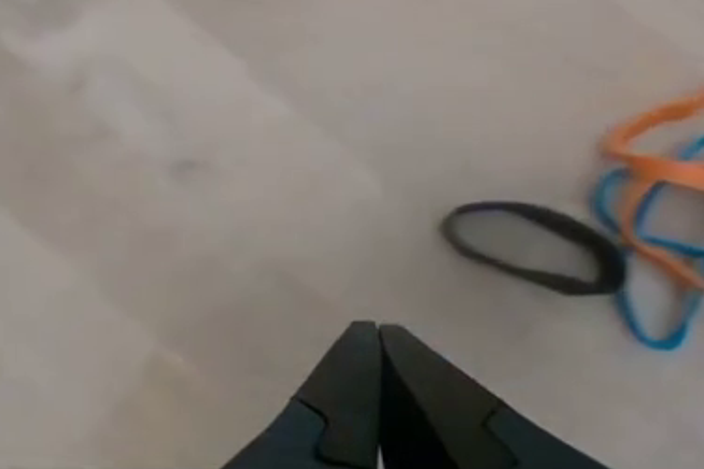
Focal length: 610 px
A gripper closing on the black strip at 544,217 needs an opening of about 2.5 cm.
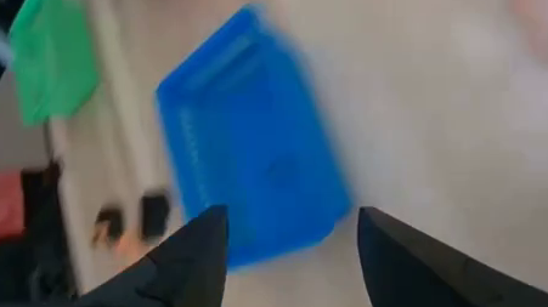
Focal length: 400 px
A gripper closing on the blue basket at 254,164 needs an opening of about 11.2 cm.
